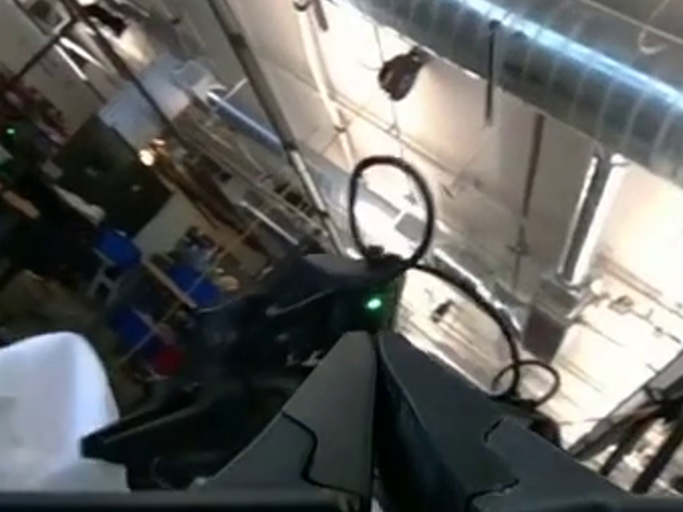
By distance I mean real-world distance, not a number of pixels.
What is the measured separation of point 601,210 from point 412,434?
340.8 cm

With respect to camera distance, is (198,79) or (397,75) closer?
(397,75)

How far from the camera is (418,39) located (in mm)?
2823

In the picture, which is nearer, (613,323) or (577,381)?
(613,323)

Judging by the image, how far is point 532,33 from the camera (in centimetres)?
241.4

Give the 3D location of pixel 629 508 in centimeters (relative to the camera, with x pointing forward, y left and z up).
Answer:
(3.7, -1.6, -1.4)

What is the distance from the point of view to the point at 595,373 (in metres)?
4.73

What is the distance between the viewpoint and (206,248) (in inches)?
215.06

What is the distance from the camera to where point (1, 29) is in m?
4.16

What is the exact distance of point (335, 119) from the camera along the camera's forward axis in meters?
4.73

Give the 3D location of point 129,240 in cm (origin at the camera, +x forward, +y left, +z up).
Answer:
(538.1, 176.7, 12.7)

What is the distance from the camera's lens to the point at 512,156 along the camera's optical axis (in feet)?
12.29

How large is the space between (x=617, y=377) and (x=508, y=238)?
123.0 cm

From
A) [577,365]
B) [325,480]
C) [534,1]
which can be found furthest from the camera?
[577,365]

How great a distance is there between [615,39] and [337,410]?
253.2 cm

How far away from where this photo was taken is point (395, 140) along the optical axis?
4.48 m

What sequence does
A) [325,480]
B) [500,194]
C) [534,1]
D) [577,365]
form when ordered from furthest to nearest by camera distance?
[577,365] > [500,194] > [534,1] > [325,480]

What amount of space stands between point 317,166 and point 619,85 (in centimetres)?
314.8

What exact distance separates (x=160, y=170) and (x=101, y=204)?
1.967ft

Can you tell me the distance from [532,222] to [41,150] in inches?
127.77

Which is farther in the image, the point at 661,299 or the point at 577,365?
the point at 577,365

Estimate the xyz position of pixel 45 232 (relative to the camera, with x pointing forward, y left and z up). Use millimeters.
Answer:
(4419, 2045, 160)

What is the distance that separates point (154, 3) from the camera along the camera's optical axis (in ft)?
16.01
